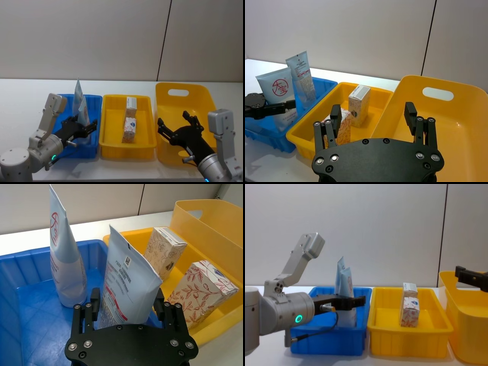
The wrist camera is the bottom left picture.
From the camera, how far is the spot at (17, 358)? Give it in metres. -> 0.178 m
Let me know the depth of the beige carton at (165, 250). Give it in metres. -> 0.265 m
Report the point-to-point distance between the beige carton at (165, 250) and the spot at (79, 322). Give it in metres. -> 0.193 m
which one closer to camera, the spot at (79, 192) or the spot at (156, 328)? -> the spot at (156, 328)
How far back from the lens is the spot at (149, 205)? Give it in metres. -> 0.565 m
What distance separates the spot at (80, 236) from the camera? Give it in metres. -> 0.400 m
